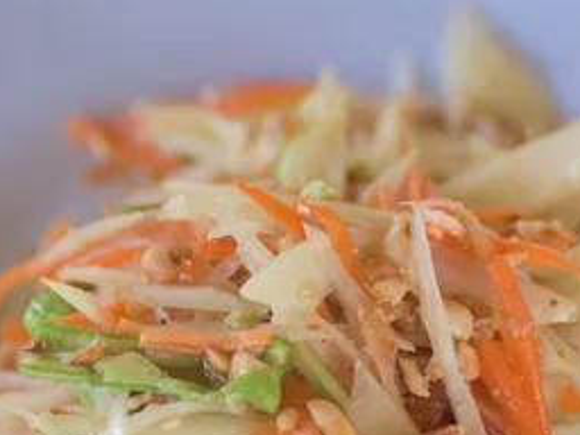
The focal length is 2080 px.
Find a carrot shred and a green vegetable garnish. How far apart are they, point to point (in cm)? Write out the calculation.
Carrot shred: at (519, 338), depth ≈ 33.8 cm
Green vegetable garnish: at (143, 365), depth ≈ 33.7 cm
Gap across the image ≈ 6.1 cm
Depth gap = 33.8 - 33.7 = 0.1 cm
Straight-line distance = sqrt(gap across the image^2 + depth gap^2) = sqrt(6.1^2 + 0.1^2) = 6.1 cm
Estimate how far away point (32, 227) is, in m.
0.400
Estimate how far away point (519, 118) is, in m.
0.405
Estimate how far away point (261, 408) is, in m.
0.330
